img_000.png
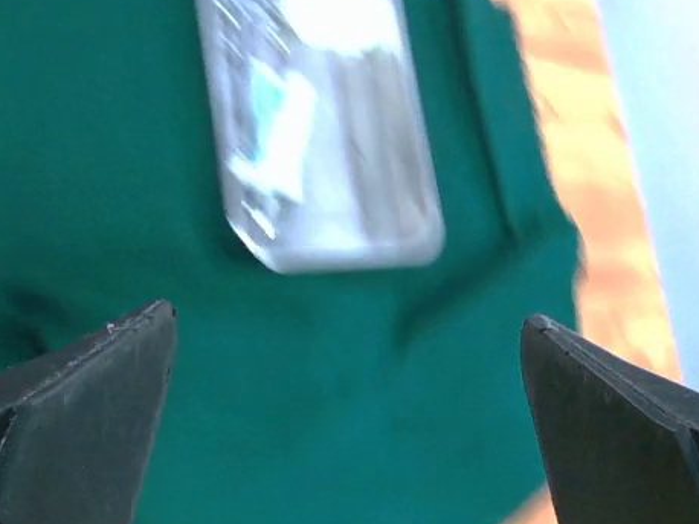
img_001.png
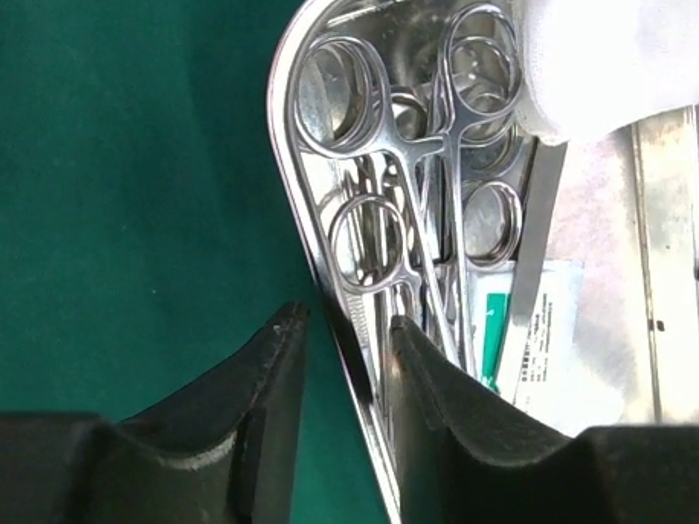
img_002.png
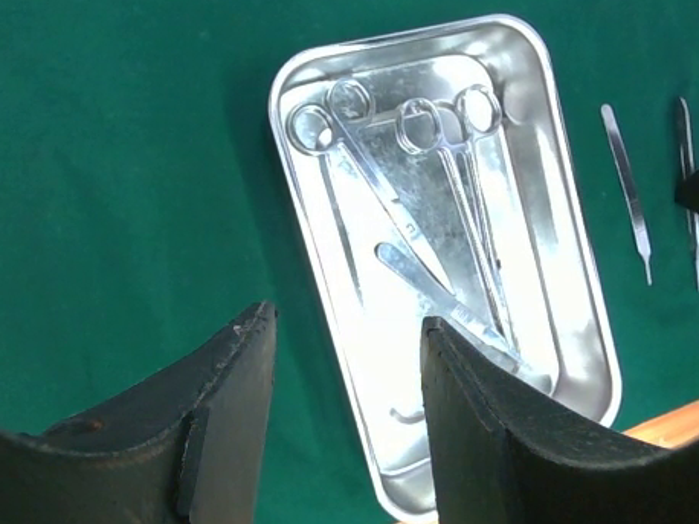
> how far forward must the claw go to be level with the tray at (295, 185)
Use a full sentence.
In the gripper's forward direction, the gap from the tips to the tray at (295, 185) measures 11.9 centimeters.
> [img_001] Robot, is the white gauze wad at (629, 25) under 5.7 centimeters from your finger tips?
no
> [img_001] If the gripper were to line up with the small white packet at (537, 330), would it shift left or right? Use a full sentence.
With the gripper as reference, the small white packet at (537, 330) sits to the right.
